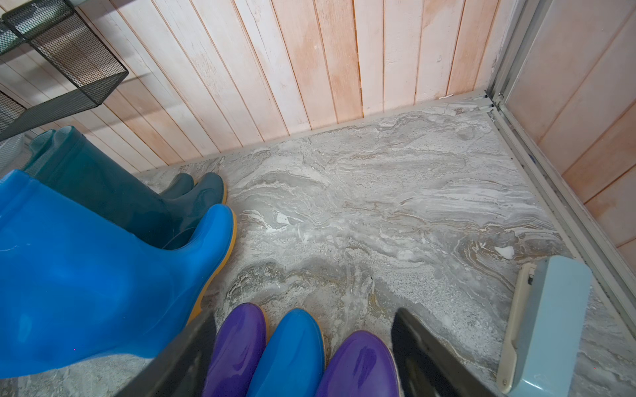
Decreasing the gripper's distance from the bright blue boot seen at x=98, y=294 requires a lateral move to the left.
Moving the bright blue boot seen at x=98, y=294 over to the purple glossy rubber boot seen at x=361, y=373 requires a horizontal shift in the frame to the right.
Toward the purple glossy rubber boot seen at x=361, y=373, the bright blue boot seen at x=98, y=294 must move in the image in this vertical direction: down.
